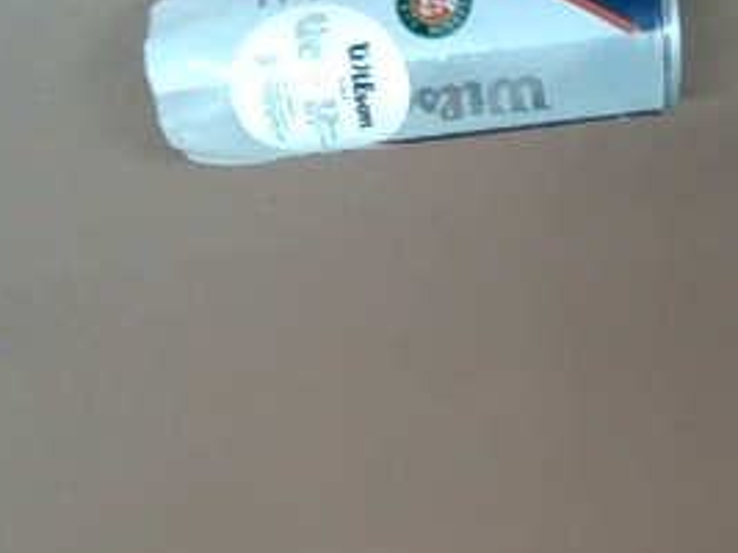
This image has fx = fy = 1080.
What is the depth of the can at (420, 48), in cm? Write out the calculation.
Physical span ≈ 21.0 cm
Edges: (149, 83), (679, 16)
Apparent span = sqrt((679 - 149)^2 + (83 - 16)^2) = 534 px
Depth = focal length * physical span / apparent span = 1080 * 21.0 / 534 = 42.5 cm
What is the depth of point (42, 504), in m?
0.59
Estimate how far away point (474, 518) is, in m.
0.61
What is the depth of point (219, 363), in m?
0.56
